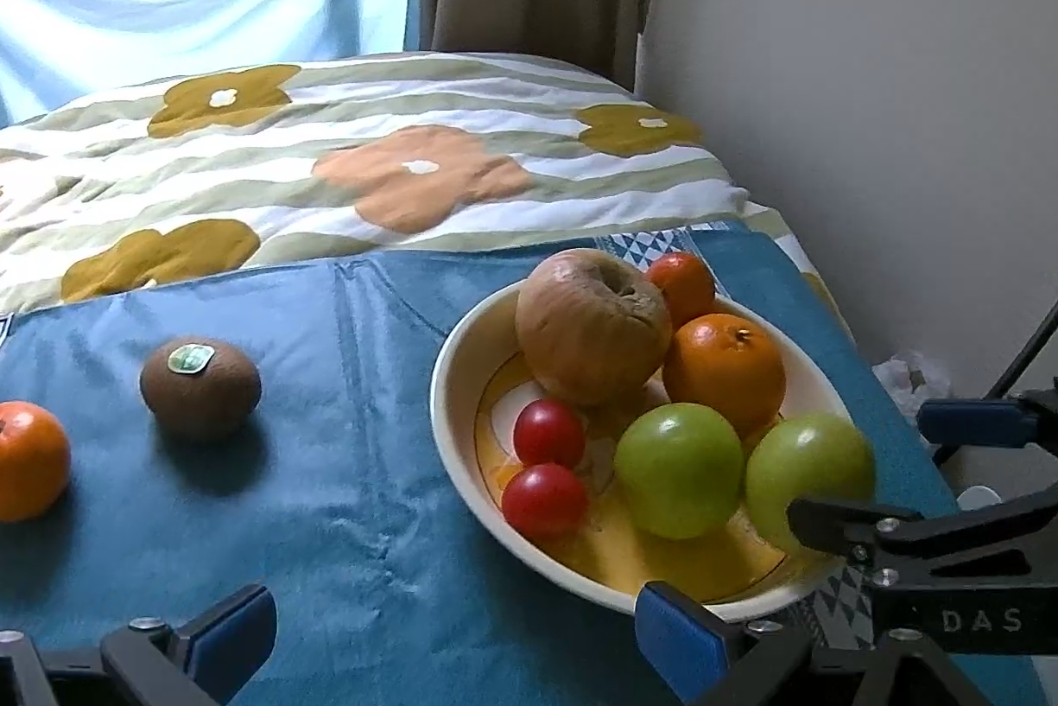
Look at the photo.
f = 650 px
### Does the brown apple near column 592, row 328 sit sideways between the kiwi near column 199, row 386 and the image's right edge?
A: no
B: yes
B

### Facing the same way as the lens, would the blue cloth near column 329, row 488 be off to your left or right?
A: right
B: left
B

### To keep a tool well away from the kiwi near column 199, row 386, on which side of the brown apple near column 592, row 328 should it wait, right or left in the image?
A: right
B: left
A

